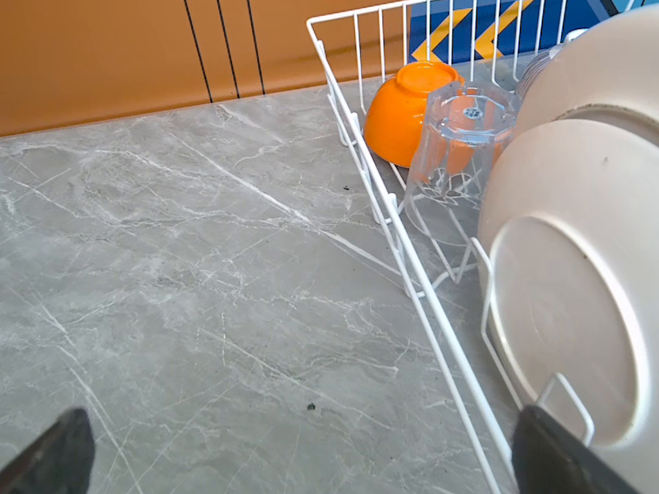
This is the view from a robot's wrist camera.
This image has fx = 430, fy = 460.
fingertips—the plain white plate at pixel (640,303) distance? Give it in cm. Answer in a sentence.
The plain white plate at pixel (640,303) is 14.7 centimetres away.
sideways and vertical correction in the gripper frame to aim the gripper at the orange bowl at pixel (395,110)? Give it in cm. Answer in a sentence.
In the end effector's frame, pointing the fingers straight at the orange bowl at pixel (395,110) calls for a shift of 8.6 centimetres right and 3.1 centimetres down.
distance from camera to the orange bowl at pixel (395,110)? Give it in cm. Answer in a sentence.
It's roughly 39.2 centimetres from the lens.
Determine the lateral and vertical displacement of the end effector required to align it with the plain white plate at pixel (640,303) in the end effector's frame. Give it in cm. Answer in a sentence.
The alignment correction needed for the plain white plate at pixel (640,303) in the gripper's own frame is 13.0 centimetres right and 2.4 centimetres down.
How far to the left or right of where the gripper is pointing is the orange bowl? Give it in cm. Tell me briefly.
Something like 8.6 centimetres right.
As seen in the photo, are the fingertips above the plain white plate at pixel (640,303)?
No.
